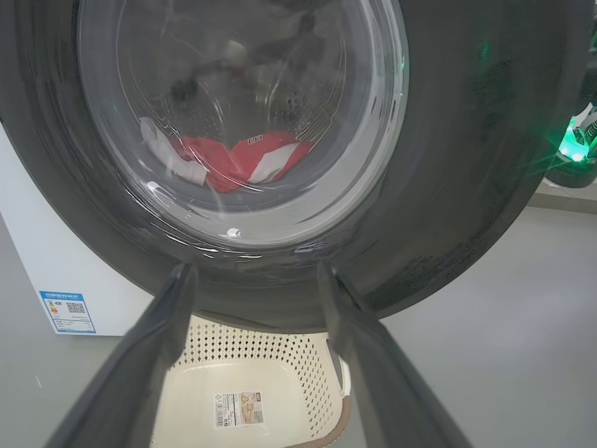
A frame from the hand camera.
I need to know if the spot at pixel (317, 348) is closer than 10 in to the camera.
No.
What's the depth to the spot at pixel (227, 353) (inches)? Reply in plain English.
It's about 21.2 in away.
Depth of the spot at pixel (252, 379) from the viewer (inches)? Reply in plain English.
Close to 20.5 in.
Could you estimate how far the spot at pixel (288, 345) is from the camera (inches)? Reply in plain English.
Roughly 21.6 in from the viewpoint.
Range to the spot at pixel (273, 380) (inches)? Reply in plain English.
Looks like 20.9 in.
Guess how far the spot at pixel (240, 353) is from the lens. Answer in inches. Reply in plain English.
It's roughly 21.4 in from the lens.
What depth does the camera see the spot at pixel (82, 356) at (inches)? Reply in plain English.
Depth: 17.9 in.
